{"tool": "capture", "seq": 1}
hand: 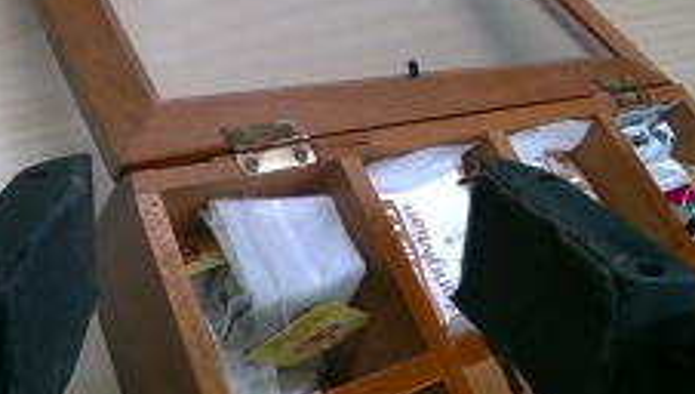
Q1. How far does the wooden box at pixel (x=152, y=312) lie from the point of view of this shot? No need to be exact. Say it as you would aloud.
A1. fifteen centimetres

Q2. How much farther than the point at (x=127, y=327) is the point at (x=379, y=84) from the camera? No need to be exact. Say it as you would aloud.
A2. five centimetres

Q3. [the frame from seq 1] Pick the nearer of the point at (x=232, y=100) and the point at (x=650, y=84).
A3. the point at (x=232, y=100)

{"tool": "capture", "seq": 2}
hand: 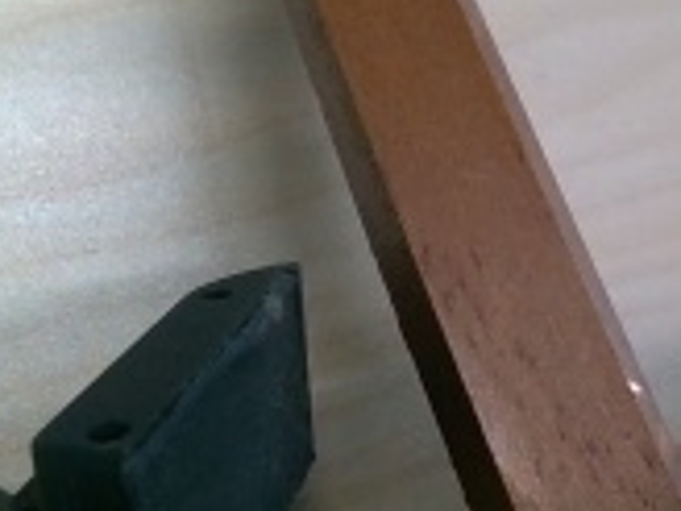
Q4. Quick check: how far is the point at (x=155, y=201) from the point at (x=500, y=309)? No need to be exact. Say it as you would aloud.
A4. six centimetres

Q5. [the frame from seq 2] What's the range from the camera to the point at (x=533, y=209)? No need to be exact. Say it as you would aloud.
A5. nine centimetres

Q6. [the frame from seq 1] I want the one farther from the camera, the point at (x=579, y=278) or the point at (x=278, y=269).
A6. the point at (x=278, y=269)

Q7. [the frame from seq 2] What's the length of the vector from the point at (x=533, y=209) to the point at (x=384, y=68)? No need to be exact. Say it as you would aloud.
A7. two centimetres

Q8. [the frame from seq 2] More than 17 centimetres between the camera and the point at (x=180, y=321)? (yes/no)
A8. no

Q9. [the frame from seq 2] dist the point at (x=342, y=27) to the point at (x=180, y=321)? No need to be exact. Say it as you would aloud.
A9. four centimetres

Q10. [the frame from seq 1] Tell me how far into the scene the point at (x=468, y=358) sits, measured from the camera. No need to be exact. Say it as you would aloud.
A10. eighteen centimetres

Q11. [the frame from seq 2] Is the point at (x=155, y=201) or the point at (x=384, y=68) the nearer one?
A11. the point at (x=384, y=68)

